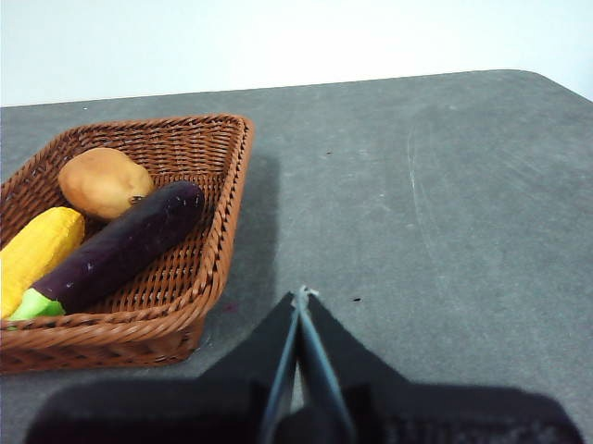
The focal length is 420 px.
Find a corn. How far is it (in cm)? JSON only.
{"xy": [34, 253], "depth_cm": 27.4}
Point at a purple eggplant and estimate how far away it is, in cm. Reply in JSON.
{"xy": [125, 244], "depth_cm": 28.3}
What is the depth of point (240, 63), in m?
0.699
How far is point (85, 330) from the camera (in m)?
0.208
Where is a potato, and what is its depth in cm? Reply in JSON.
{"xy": [103, 180], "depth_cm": 31.8}
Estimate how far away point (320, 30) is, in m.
0.678
